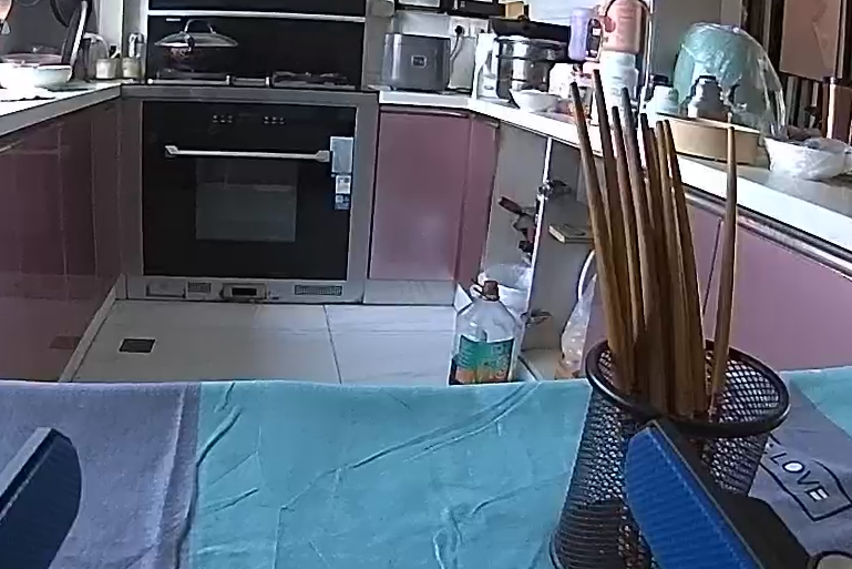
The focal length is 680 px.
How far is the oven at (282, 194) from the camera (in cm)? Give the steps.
Physical size ≈ 84.1 cm
Edge pixels: (125, 189), (371, 197)
Size in pixels = sqrt((371 - 125)^2 + (197 - 189)^2) = 246 px
Distance from the camera = focal length * physical size / size in pixels = 680 * 84.1 / 246 = 232.5 cm
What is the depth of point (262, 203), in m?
2.295
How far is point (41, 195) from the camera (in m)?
1.404
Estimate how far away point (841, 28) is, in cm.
267.2
